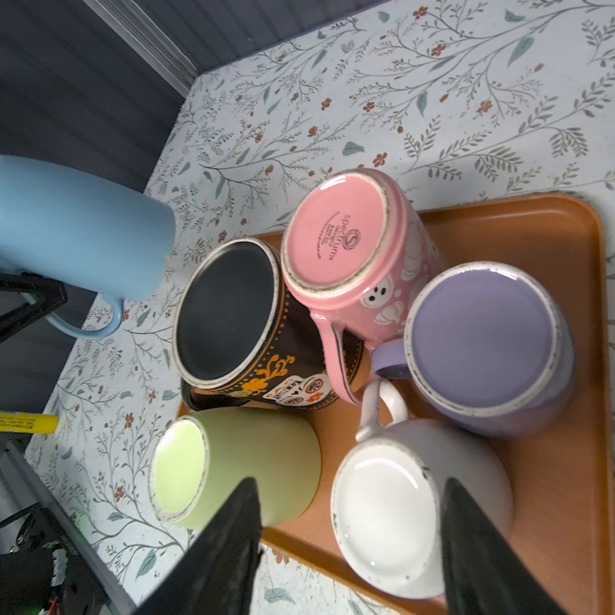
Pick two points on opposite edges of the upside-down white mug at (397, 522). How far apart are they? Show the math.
Actual size: about 7.7 cm
Edge pixels: (363, 578), (456, 431)
Size in pixels = sqrt((456 - 363)^2 + (578 - 431)^2) = 174 px
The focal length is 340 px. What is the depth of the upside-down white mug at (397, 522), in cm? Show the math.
Distance from the camera = focal length * actual size / size in pixels = 340 * 7.7 / 174 = 15.0 cm
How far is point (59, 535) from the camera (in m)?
0.420
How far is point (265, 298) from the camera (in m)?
0.217
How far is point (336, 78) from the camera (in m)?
0.453
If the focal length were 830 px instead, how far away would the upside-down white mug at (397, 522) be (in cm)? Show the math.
Distance from the camera = focal length * actual size / size in pixels = 830 * 7.7 / 174 = 36.7 cm
